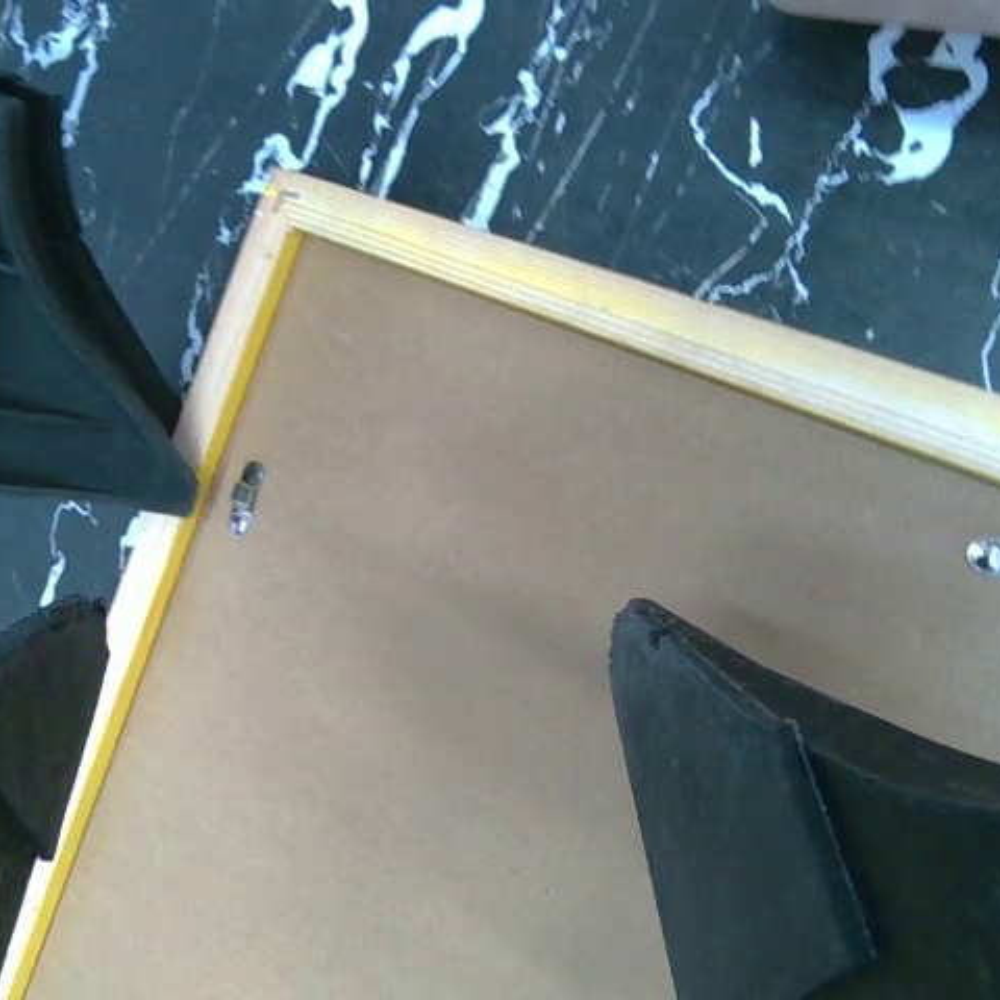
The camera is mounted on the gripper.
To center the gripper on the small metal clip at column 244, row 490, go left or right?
left

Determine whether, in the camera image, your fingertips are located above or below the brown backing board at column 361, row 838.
above

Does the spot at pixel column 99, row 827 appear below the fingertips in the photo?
yes

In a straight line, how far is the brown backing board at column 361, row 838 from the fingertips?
124 mm

